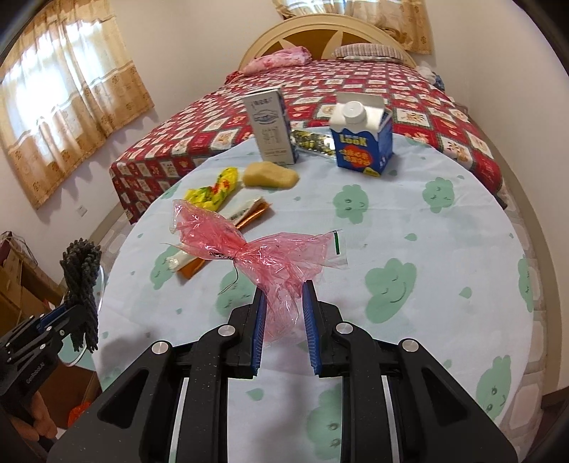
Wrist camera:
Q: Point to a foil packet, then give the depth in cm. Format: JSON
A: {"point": [317, 142], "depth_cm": 35.1}
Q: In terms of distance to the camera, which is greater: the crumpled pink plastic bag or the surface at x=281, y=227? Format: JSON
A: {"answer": "surface at x=281, y=227"}
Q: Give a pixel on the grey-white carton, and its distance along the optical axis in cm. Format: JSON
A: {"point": [272, 128], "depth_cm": 31.1}
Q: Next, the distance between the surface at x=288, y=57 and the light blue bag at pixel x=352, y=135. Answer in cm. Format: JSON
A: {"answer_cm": null}
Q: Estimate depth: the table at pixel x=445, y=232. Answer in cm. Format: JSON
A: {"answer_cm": 19.2}
